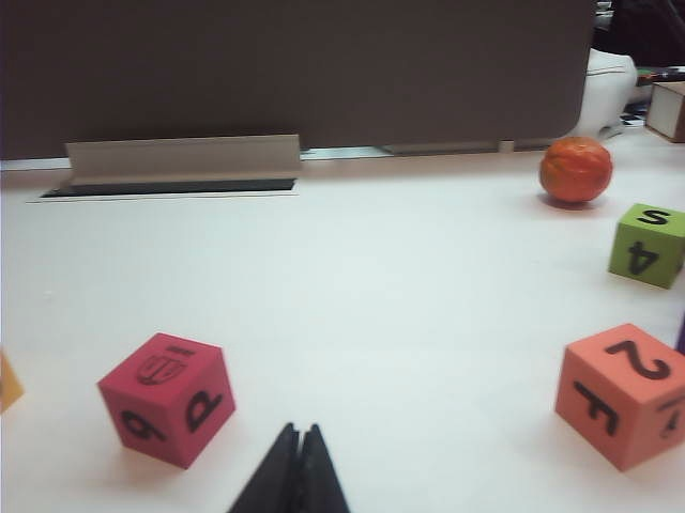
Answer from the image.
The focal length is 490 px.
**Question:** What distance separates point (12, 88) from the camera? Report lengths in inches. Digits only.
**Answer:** 29.5

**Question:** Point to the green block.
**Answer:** (649, 244)

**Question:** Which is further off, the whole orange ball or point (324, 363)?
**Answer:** whole orange ball

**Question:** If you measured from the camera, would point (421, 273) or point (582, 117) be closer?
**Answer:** point (421, 273)

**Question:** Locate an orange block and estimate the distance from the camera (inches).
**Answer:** (625, 395), 9.7 in

